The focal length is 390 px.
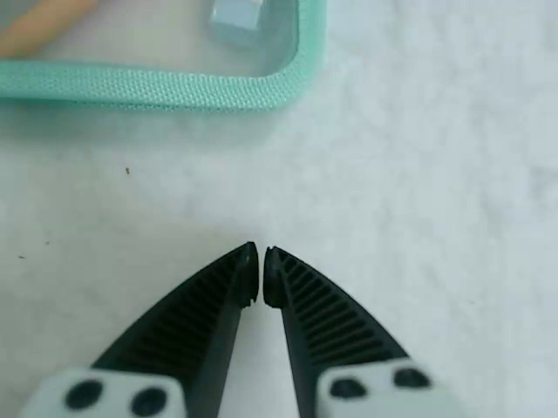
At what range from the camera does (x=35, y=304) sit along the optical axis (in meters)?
0.158

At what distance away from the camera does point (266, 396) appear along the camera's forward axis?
0.529ft

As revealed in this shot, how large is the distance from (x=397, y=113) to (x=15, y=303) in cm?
18.1

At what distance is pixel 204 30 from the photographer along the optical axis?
6.53 inches

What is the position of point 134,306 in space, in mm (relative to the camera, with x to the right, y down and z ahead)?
(-56, 41, 159)

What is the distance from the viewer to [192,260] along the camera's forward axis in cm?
16.3

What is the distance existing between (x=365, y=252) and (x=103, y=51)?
14.0 centimetres

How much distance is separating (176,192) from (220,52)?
0.201 feet

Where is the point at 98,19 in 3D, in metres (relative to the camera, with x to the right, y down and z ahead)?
(-0.073, -0.076, 0.164)

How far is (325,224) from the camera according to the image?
17.4 cm

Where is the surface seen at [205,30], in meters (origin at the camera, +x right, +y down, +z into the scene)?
(-0.029, -0.072, 0.166)

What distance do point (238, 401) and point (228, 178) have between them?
0.300 feet

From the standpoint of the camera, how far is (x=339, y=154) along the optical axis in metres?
0.178

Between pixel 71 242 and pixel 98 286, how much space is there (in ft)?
0.067

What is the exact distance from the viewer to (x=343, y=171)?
7.00 inches

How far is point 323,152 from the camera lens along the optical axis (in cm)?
17.7

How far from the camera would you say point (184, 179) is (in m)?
0.166

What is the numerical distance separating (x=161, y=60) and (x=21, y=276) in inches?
4.09
